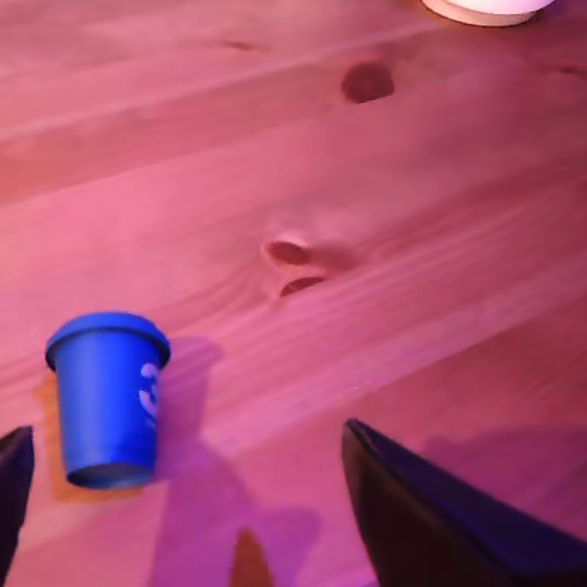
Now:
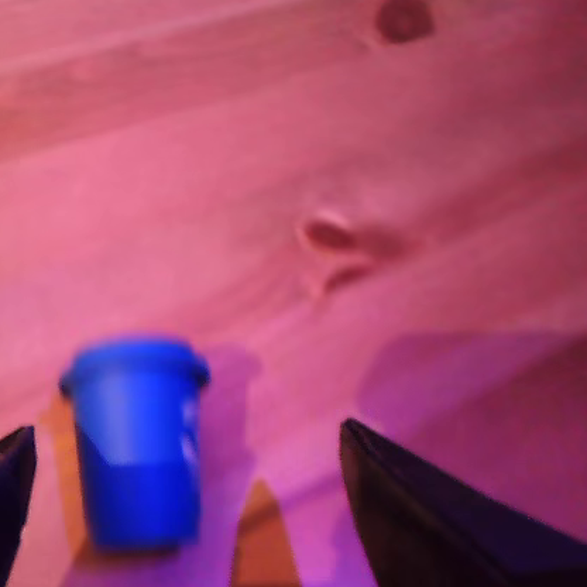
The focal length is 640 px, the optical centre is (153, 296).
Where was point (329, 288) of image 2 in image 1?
[285, 293]
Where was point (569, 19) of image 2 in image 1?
[517, 77]
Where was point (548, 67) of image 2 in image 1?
[494, 116]
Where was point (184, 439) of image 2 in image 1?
[143, 393]
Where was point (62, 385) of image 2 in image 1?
[47, 356]
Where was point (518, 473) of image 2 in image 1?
[444, 437]
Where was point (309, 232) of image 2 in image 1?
[271, 250]
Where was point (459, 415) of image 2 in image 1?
[393, 391]
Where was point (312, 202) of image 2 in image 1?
[275, 227]
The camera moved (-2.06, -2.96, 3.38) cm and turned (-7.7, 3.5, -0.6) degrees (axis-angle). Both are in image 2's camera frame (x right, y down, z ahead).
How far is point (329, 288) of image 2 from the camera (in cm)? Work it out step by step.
Match in image 1: (285, 293)
Lens distortion: small
Corrected for the turn = (285, 293) rotated by (7.7, -3.5, 0.6) degrees = (246, 208)
Parallax in x = 246 - 329 = -83 px
Pixels from centre = 246 - 153 = 93 px
Depth = (focal length * move right - pixels from centre * move ahead) / parallax = (640 * (-2.06) - 93 * 3.38) / (-83) = (-1318.4 - 314.34) / (-83) = -1632.74 / (-83) = 19.7 cm
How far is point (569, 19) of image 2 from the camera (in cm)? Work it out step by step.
Match in image 1: (517, 77)
Lens distortion: small
Corrected for the turn = (517, 77) rotated by (7.7, -3.5, 0.6) degrees = (488, -11)
Parallax in x = 488 - 569 = -81 px
Pixels from centre = 488 - 153 = 335 px
Depth = (focal length * move right - pixels from centre * move ahead) / parallax = (640 * (-2.06) - 335 * 3.38) / (-81) = (-1318.4 - 1132.3) / (-81) = -2450.7 / (-81) = 30.3 cm
